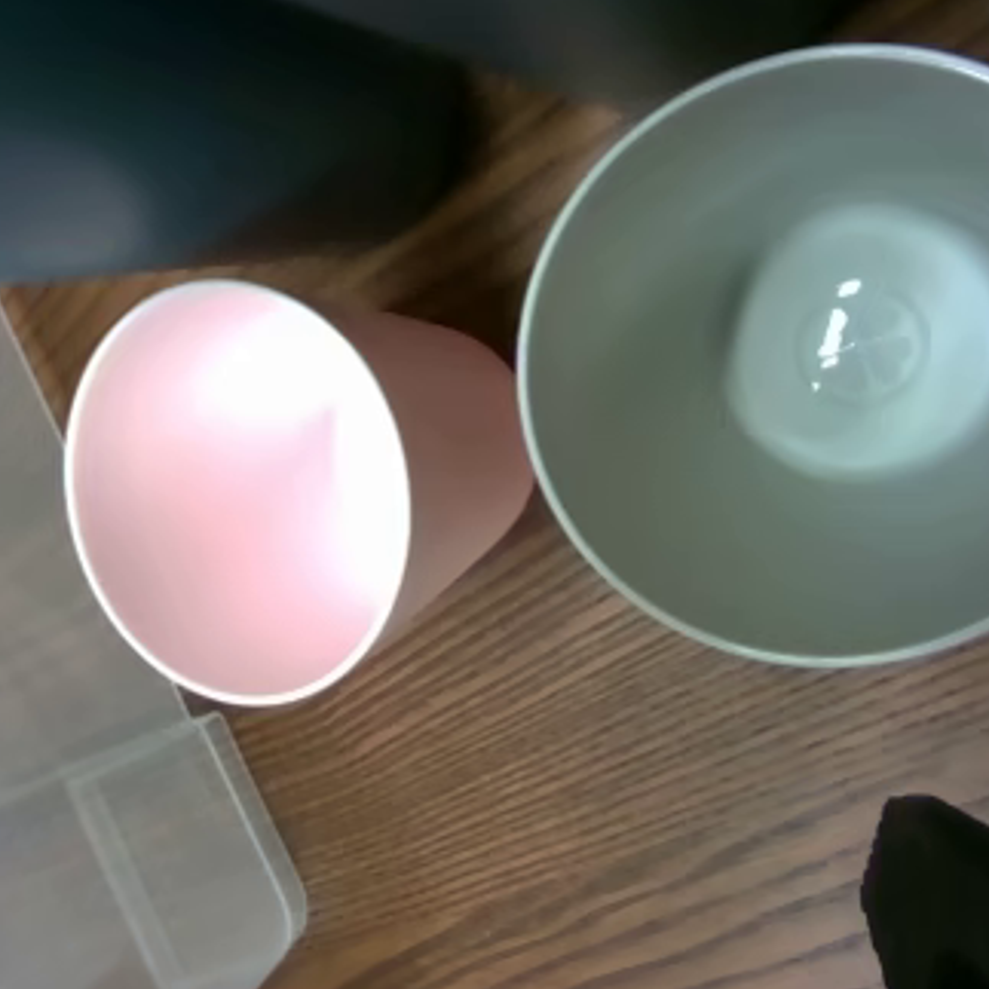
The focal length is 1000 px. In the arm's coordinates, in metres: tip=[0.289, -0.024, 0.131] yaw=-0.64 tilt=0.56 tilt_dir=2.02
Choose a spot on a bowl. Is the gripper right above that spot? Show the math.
Bowl: pixel (852, 323)
Going straight down, the gripper lands at: (700, 553)
Error right in the image ≈ 0.027 m
Error up in the image ≈ 0.050 m
Image right, in the arm's axes = (cos(yaw), sin(yaw)) = (cos(-0.64), sin(-0.64)) = (0.802, -0.597)
Image up, in the arm's axes = (-sin(yaw), cos(yaw)) = (0.597, 0.802)
Move = error right · image right + error up · image up = 0.027 · (0.802, -0.597) + 0.050 · (0.597, 0.802) = (0.052, 0.024) m
Goal = tip + move = (0.289, -0.024) + (0.052, 0.024) = (0.341, 0.000) m
Length of the move = √(0.052² + 0.024²) = 0.057 m
Lined up (within 0.02 m)? 0.057 ≥ 0.02, so no
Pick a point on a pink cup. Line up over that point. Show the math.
Pink cup: pixel (301, 479)
Going straight down, the gripper lands at: (700, 553)
Error right in the image ≈ -0.084 m
Error up in the image ≈ 0.014 m
Image right, in the arm's axes = (cos(yaw), sin(yaw)) = (cos(-0.64), sin(-0.64)) = (0.802, -0.597)
Image up, in the arm's axes = (-sin(yaw), cos(yaw)) = (0.597, 0.802)
Move = error right · image right + error up · image up = -0.084 · (0.802, -0.597) + 0.014 · (0.597, 0.802) = (-0.059, 0.061) m
Goal = tip + move = (0.289, -0.024) + (-0.059, 0.061) = (0.230, 0.037) m
Length of the move = √((-0.059)² + 0.061²) = 0.085 m
Lined up before moving (within 0.02 m)? 0.085 ≥ 0.02, so no
